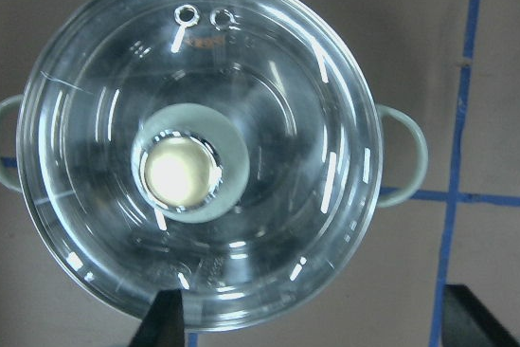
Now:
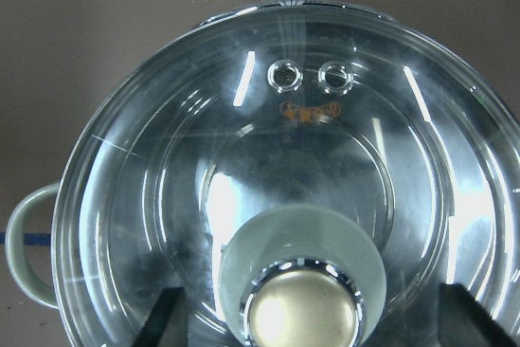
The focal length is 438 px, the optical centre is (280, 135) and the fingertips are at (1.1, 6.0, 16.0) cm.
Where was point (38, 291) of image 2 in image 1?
[7, 178]
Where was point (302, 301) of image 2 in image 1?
[184, 158]
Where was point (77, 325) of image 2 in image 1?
[33, 198]
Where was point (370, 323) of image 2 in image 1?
[236, 189]
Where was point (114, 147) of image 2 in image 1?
[66, 69]
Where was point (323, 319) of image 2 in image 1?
[195, 172]
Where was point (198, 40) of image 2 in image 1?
out of view
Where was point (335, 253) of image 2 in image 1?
[214, 138]
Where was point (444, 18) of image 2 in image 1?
out of view
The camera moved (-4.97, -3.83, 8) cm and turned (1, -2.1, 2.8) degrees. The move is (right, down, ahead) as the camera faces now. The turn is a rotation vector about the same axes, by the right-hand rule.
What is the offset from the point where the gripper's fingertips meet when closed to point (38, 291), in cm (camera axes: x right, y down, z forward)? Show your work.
Same point in image 1: (7, 178)
Lens distortion: small
With the camera's turn undone = (7, 178) rotated by (-1, 2.1, -2.8) degrees = (31, 197)
Parallax in y = 197 − 291 = -94 px
Pixels from centre = 197 − 135 = 62 px
Depth = (focal length × move down − pixels from centre × move ahead) ÷ parallax = (438 × (-3.83) − 62 × 8) ÷ (-94) = (-1677.54 − 496) ÷ (-94) = -2173.54 ÷ (-94) = 23.1 cm
Right of the camera = (x − centre x) × depth ÷ focal length = (38 − 280) × 23.1 ÷ 438 = -12.8 cm
Down from the camera = (y − centre y) × depth ÷ focal length = (291 − 135) × 23.1 ÷ 438 = 8.2 cm
Offset = (right, down, depth) − fingertips = (-12.8, 8.2, 23.1) − (1.1, 6.0, 16.0) = (-13.9, 2.2, 7.1) cm
If I closed now, would that point be between the fingertips? no
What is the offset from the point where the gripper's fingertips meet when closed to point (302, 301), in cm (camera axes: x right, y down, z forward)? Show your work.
Same point in image 1: (184, 158)
Lens distortion: small
With the camera's turn undone = (184, 158) rotated by (-1, 2.1, -2.8) degrees = (202, 170)
Parallax in y = 170 − 301 = -131 px
Pixels from centre = 170 − 135 = 35 px
Depth = (focal length × move down − pixels from centre × move ahead) ÷ parallax = (438 × (-3.83) − 35 × 8) ÷ (-131) = (-1677.54 − 280) ÷ (-131) = -1957.54 ÷ (-131) = 14.9 cm
Right of the camera = (x − centre x) × depth ÷ focal length = (302 − 280) × 14.9 ÷ 438 = 0.7 cm
Down from the camera = (y − centre y) × depth ÷ focal length = (301 − 135) × 14.9 ÷ 438 = 5.6 cm
Offset = (right, down, depth) − fingertips = (0.7, 5.6, 14.9) − (1.1, 6.0, 16.0) = (-0.4, -0.4, -1.1) cm
If I closed now, would that point be between the fingertips? yes
